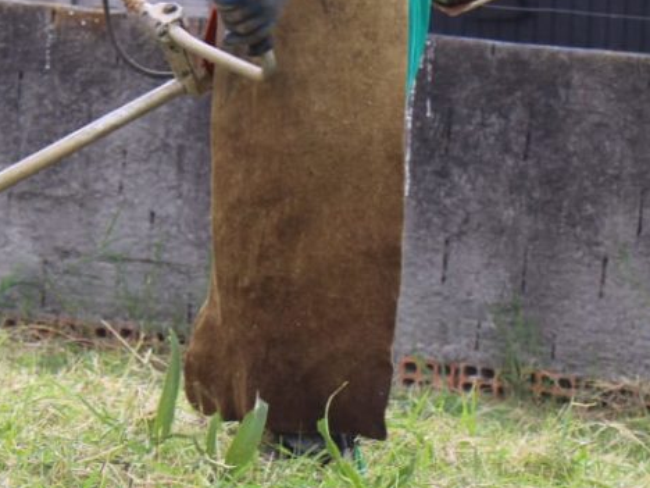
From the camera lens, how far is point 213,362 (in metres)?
3.61

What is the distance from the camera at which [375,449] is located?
3937 mm

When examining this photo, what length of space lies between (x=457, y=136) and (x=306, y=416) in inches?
84.2

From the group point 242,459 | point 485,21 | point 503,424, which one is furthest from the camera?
point 485,21

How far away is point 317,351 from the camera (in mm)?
3430

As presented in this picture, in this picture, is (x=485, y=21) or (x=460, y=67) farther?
(x=485, y=21)

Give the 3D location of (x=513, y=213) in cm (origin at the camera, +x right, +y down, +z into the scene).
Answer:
(58, -9, 546)

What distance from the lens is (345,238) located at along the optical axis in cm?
338

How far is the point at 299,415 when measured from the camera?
3.50 meters

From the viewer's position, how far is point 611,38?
27.9 ft

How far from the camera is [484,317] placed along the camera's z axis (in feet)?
17.9

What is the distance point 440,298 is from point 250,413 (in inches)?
83.4

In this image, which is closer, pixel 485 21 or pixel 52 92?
pixel 52 92

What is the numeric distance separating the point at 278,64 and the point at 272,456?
0.79 meters

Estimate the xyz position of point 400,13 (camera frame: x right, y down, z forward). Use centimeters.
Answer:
(14, -44, 342)

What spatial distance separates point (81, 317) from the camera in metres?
5.46

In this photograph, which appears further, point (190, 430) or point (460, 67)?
point (460, 67)

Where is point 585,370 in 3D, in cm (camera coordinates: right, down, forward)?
(79, 39, 543)

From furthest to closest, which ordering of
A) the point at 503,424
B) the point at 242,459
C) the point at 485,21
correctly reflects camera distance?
the point at 485,21 → the point at 503,424 → the point at 242,459

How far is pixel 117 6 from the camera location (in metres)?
7.86

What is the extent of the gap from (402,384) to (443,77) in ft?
3.14

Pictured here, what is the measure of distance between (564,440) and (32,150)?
2.03 meters

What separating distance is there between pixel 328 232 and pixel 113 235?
2208 mm
